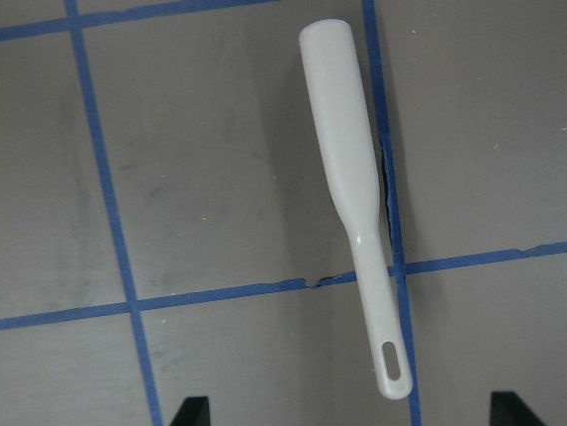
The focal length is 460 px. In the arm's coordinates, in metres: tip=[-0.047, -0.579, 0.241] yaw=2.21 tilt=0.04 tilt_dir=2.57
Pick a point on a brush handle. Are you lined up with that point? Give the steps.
Brush handle: at (328, 49)
Where the gripper would land: (320, 280)
Error right in the picture ≈ 0.008 m
Error up in the picture ≈ 0.176 m
Picture right, in the arm's axes = (cos(yaw), sin(yaw)) = (cos(2.21), sin(2.21)) = (-0.597, 0.803)
Picture up, in the arm's axes = (-sin(yaw), cos(yaw)) = (-0.803, -0.597)
Move = error right * picture right + error up * picture up = 0.008 * (-0.597, 0.803) + 0.176 * (-0.803, -0.597) = (-0.146, -0.099) m
Target = tip + move = (-0.047, -0.579) + (-0.146, -0.099) = (-0.193, -0.678) m
Distance to move = sqrt((-0.146)^2 + (-0.099)^2) = 0.176 m
Lined up (within 0.02 m)? 0.176 >= 0.02, so no
